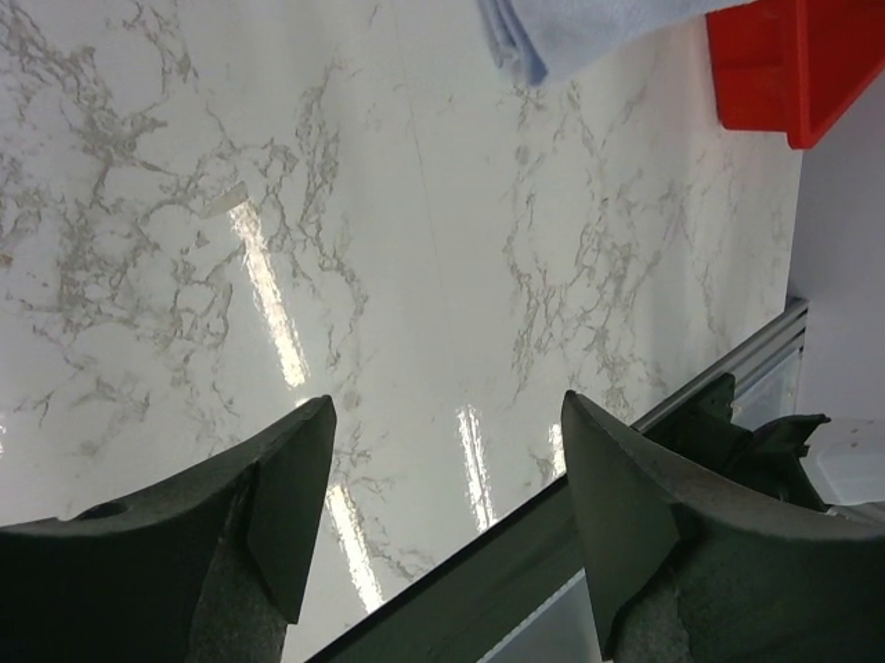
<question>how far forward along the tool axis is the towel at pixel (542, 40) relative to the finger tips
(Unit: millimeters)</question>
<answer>About 265 millimeters along the axis.</answer>
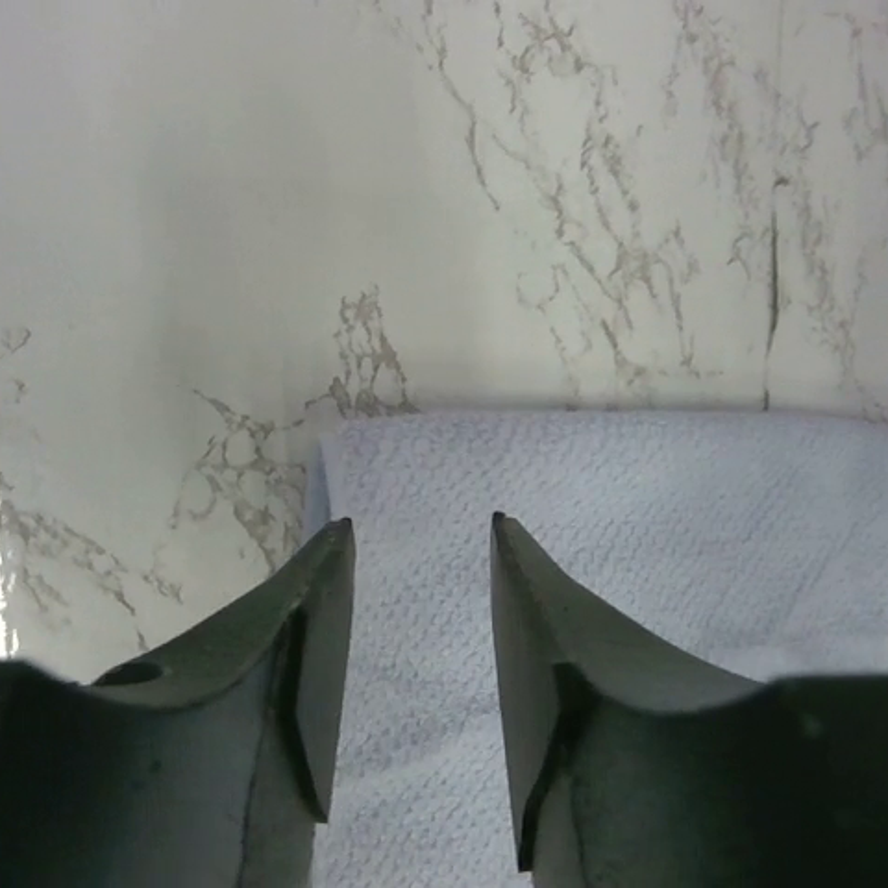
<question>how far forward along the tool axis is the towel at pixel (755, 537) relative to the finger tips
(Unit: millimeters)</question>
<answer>About 63 millimeters along the axis.</answer>
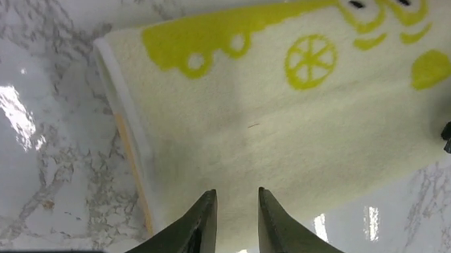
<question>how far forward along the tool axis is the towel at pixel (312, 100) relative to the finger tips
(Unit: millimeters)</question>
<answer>About 59 millimeters along the axis.</answer>
